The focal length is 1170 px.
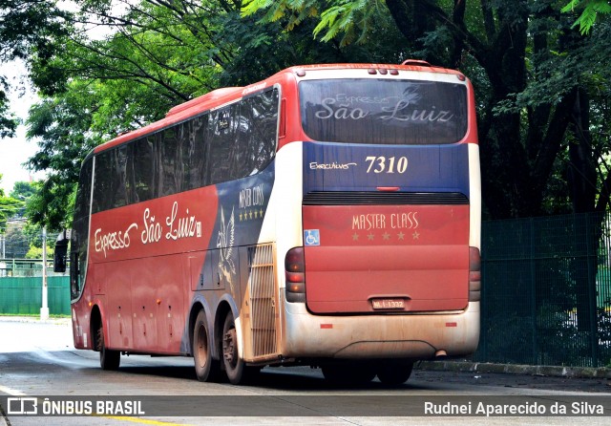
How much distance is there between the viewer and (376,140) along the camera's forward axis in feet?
49.7

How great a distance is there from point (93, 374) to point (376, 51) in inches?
350

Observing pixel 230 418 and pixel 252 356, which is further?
pixel 252 356

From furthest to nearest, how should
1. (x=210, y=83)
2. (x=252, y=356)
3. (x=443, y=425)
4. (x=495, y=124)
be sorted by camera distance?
(x=210, y=83)
(x=495, y=124)
(x=252, y=356)
(x=443, y=425)

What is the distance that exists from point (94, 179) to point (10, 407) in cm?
1099

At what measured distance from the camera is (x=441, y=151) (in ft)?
50.6

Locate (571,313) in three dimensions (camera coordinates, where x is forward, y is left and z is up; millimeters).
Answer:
(19750, -4500, -1705)

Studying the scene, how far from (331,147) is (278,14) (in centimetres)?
250

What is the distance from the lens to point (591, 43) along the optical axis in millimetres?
18078

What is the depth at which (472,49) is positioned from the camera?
22.9 meters

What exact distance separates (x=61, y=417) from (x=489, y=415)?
4.34 meters

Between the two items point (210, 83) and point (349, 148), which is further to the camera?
point (210, 83)

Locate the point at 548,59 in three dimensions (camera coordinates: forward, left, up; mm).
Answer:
(19859, -4135, 2608)

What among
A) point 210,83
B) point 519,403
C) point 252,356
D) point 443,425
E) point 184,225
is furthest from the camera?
point 210,83

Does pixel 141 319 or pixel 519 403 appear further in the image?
pixel 141 319

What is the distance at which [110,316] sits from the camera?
22.6 m

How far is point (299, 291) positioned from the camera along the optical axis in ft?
48.6

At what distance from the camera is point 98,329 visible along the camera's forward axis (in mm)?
23703

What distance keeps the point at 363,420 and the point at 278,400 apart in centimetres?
266

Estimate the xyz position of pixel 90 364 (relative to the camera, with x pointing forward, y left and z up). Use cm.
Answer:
(2520, 465, -327)

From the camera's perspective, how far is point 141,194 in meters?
20.5

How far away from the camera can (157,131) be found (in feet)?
65.6

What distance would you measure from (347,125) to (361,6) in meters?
1.88
